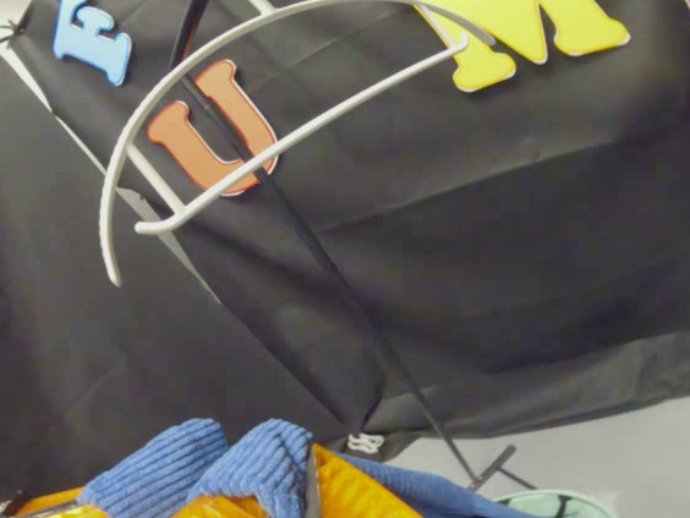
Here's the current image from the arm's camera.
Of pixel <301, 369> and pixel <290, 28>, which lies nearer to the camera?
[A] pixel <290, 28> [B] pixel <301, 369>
[A] pixel <290, 28>
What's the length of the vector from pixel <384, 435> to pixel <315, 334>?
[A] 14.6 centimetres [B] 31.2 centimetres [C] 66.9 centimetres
[C] 66.9 centimetres
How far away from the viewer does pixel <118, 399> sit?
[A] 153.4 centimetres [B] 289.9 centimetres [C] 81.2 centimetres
[C] 81.2 centimetres
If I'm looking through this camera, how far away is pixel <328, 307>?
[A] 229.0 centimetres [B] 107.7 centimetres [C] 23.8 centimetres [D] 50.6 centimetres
[B] 107.7 centimetres
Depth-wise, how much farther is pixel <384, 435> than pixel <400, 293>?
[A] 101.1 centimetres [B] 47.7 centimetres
[B] 47.7 centimetres
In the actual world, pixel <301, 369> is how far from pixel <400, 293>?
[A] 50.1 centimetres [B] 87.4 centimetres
[A] 50.1 centimetres
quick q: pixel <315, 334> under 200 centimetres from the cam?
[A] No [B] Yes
[B] Yes
